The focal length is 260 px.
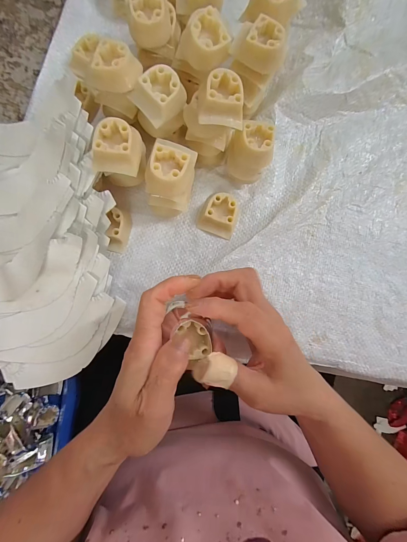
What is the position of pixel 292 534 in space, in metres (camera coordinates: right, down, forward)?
(0.064, 0.190, 0.186)

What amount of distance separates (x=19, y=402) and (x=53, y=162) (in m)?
0.332

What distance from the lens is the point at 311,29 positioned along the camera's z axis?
0.300 metres

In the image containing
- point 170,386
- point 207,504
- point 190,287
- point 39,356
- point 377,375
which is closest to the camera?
point 170,386

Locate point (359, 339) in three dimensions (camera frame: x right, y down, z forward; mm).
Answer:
(167, 73, 277)

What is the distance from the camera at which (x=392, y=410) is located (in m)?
1.019

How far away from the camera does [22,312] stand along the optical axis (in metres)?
0.237

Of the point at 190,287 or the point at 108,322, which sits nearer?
the point at 190,287

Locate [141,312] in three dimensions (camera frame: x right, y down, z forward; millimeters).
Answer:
(-44, 29, 181)

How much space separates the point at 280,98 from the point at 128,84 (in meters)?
0.160

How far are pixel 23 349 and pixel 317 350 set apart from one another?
0.952ft

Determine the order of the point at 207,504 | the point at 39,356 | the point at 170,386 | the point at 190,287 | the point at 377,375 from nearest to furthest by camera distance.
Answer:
the point at 170,386 < the point at 190,287 < the point at 207,504 < the point at 39,356 < the point at 377,375

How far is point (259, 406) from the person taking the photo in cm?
18.1

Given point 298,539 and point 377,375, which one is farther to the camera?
point 377,375

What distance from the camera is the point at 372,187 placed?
0.975 ft

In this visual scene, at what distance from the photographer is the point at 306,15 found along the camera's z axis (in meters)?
0.298

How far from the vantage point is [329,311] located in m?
0.277

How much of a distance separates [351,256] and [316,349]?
4.38 inches

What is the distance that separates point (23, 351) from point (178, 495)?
187mm

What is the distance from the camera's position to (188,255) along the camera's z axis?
0.877 feet

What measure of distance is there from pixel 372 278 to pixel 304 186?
12.7cm

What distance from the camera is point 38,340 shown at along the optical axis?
0.240 metres

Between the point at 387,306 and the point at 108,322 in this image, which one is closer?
the point at 108,322
